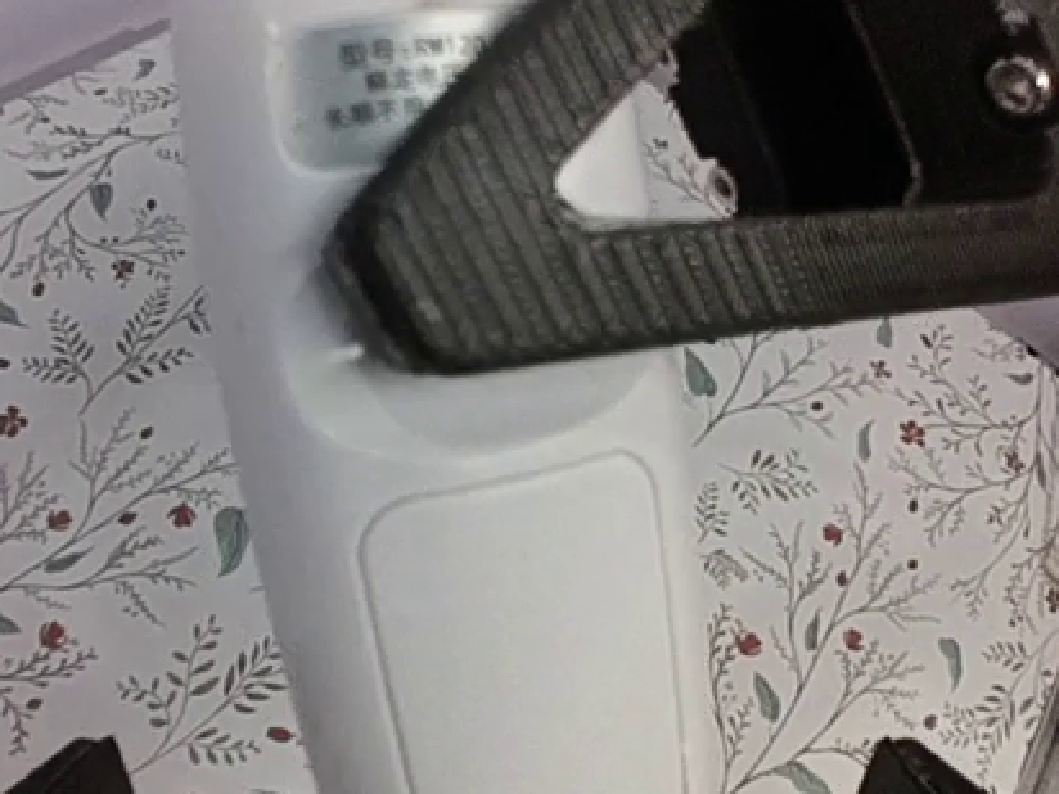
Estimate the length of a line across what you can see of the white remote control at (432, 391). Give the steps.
True size ~ 3.9 cm
Edges: (232, 426), (662, 352)
Apparent size = sqrt((662 - 232)**2 + (426 - 352)**2) = 436 px
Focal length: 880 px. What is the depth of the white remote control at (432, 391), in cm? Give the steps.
Depth = focal length * true size / apparent size = 880 * 3.9 / 436 = 7.9 cm
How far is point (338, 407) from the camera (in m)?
0.07
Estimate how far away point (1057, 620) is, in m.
0.40
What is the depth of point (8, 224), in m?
0.45
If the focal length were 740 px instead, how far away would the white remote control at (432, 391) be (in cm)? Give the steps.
Depth = focal length * true size / apparent size = 740 * 3.9 / 436 = 6.6 cm
